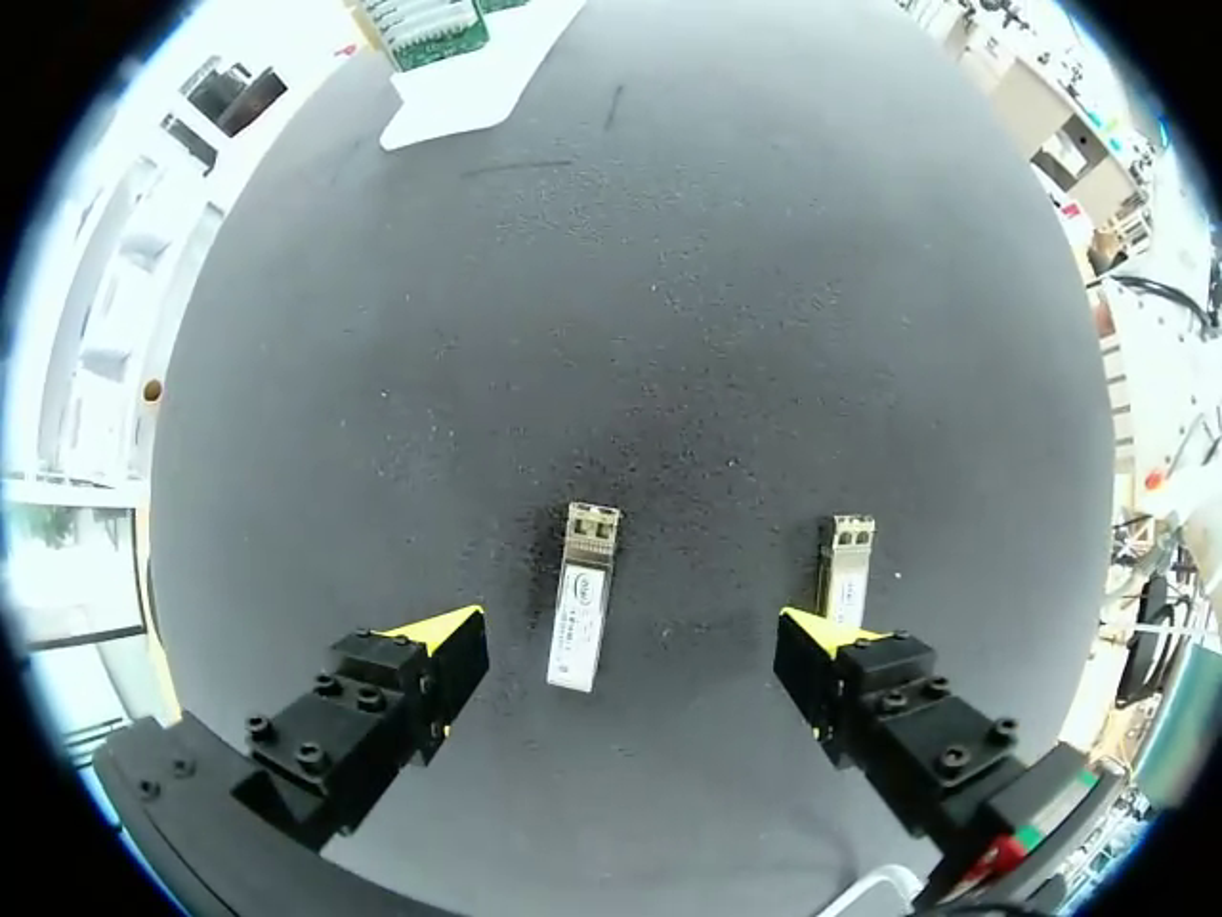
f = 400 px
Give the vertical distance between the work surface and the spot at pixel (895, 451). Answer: 0.0 inches
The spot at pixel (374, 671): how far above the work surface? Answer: 2.4 inches
